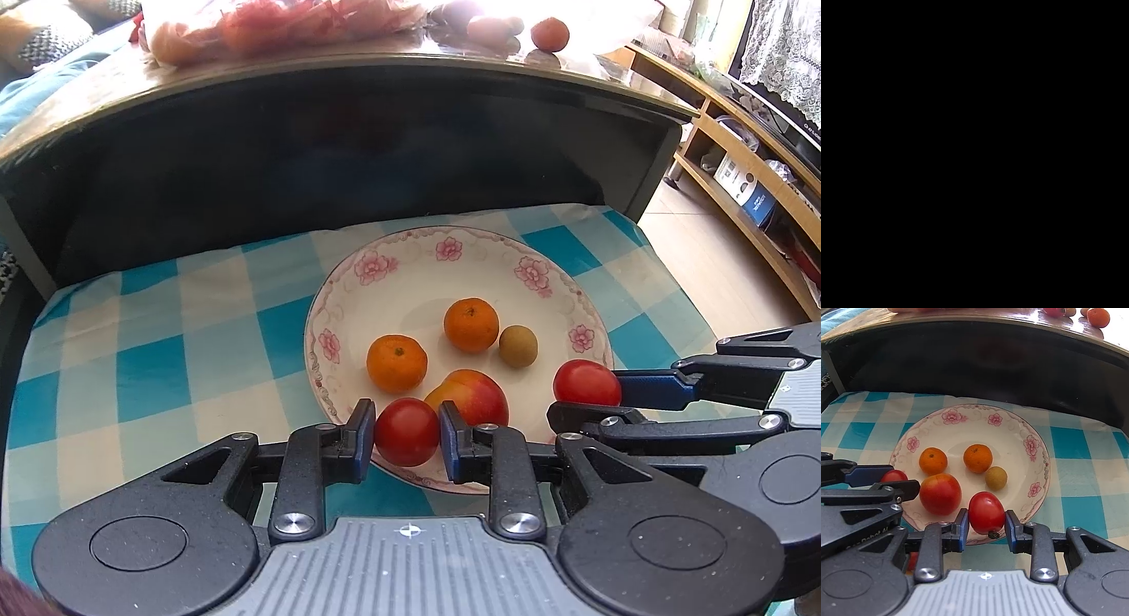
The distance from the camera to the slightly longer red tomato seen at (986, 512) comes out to 0.131 m.
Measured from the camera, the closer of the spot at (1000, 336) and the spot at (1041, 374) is the spot at (1000, 336).
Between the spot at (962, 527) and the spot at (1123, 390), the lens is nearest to the spot at (962, 527).
